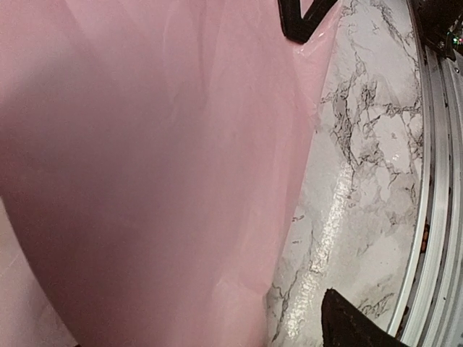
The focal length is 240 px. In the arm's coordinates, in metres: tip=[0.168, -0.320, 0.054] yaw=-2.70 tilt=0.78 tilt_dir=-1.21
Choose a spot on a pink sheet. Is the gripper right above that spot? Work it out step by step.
Pink sheet: pixel (158, 118)
Spot straight below the gripper: (233, 294)
Error right in the picture ≈ -0.050 m
Error up in the picture ≈ 0.110 m
Picture right, in the arm's axes = (cos(yaw), sin(yaw)) = (cos(-2.70), sin(-2.70)) = (-0.904, -0.427)
Picture up, in the arm's axes = (-sin(yaw), cos(yaw)) = (0.427, -0.904)
Move = error right × picture right + error up × picture up = -0.050 × (-0.904, -0.427) + 0.110 × (0.427, -0.904) = (0.092, -0.078) m
New position = tip + move = (0.168, -0.320) + (0.092, -0.078) = (0.260, -0.398) m
Distance to move = √(0.092² + (-0.078)²) = 0.121 m
Lined up (within 0.02 m)? 0.121 ≥ 0.02, so no
